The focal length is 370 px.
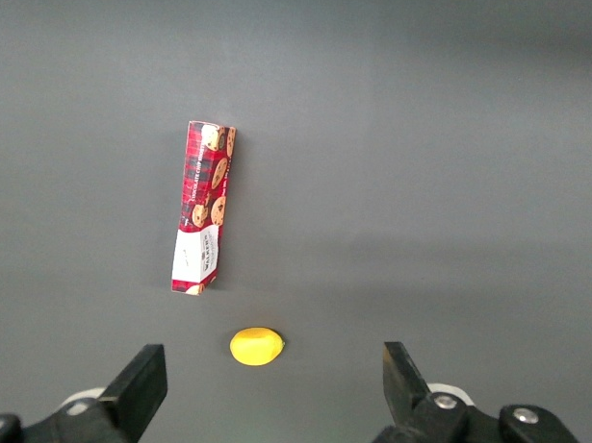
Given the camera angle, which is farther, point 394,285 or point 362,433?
point 362,433

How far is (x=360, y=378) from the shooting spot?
625mm

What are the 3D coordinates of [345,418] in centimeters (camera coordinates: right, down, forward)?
(8.5, 34.3, 64.1)

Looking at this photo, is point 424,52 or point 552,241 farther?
point 552,241

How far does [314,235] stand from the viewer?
0.575 metres

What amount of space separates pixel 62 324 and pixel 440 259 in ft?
2.009

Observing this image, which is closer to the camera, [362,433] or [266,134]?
[266,134]

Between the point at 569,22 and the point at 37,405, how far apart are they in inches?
40.01

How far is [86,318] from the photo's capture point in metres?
0.596

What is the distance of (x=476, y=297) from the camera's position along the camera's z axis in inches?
23.50

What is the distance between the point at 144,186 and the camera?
553 millimetres

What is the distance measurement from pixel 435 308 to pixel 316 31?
45.9cm

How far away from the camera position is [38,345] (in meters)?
0.605

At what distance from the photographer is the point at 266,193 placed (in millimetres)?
560

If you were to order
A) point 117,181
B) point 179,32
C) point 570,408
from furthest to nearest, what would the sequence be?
point 570,408 > point 117,181 > point 179,32

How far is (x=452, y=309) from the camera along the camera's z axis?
0.602 metres

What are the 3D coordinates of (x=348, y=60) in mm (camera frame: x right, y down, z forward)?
(74, -226, 522)

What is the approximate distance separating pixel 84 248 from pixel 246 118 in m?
0.319

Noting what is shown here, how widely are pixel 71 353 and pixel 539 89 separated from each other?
82.9cm

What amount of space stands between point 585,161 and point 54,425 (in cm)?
69.2

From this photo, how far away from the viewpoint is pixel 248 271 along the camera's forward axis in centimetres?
58.5

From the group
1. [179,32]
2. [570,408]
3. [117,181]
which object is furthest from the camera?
[570,408]

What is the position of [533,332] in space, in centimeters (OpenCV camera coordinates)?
(39.4, 18.3, 60.9)
